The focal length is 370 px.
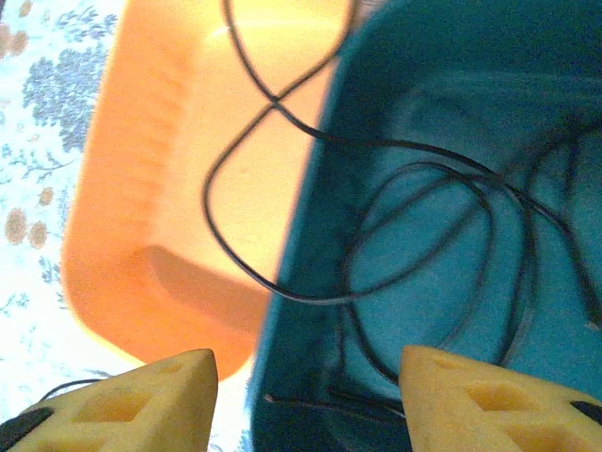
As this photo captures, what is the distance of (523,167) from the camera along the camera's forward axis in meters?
0.182

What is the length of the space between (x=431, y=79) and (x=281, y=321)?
0.148 m

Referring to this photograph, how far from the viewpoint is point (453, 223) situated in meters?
0.194

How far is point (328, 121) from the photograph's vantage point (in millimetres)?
161

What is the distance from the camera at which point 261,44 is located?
0.843 feet

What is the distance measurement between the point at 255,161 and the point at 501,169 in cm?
15.1

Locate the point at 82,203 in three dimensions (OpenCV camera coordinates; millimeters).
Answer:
(-143, -14, 235)

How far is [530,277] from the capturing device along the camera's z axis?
177 mm

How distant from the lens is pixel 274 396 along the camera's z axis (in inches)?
6.84

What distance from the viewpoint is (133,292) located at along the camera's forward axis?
0.263m

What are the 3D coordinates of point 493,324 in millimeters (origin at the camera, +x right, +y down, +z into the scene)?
(95, 49, 183)

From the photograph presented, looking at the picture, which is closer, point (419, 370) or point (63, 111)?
point (419, 370)

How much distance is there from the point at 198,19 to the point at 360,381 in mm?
262

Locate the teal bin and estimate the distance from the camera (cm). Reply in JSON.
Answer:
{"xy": [395, 122], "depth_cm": 20.7}

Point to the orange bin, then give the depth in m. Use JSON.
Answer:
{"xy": [169, 188], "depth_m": 0.282}

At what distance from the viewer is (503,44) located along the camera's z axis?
0.548 ft

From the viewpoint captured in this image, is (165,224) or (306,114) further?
(165,224)

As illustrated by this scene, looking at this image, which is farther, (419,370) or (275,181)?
(275,181)

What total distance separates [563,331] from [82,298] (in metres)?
0.271
